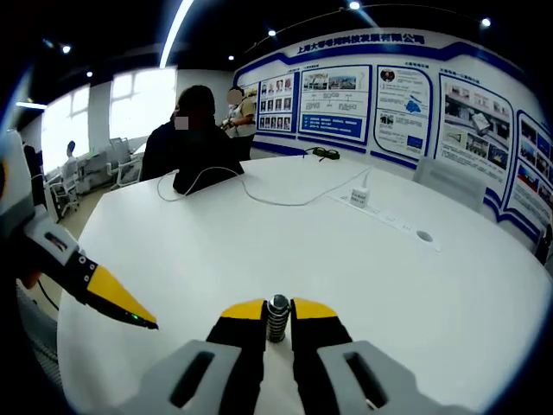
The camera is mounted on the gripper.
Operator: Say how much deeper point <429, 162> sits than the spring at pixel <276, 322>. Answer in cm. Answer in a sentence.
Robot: The front-to-back separation from the spring at pixel <276, 322> back to point <429, 162> is 57.0 cm.
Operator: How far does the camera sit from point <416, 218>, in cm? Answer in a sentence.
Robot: Along the camera's viewing axis, point <416, 218> is 35.2 cm out.
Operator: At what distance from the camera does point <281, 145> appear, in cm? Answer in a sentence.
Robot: The camera sees point <281, 145> at a depth of 315.1 cm.
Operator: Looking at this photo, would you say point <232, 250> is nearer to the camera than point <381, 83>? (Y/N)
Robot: Y
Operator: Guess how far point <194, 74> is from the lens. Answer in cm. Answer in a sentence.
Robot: Judging by eye, point <194, 74> is 315.3 cm from the camera.
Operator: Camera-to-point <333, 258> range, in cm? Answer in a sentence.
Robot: Point <333, 258> appears at a camera distance of 23.1 cm.
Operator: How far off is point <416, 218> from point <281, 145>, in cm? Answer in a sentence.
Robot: A straight line from point <281, 145> to point <416, 218> would be 308.2 cm long.
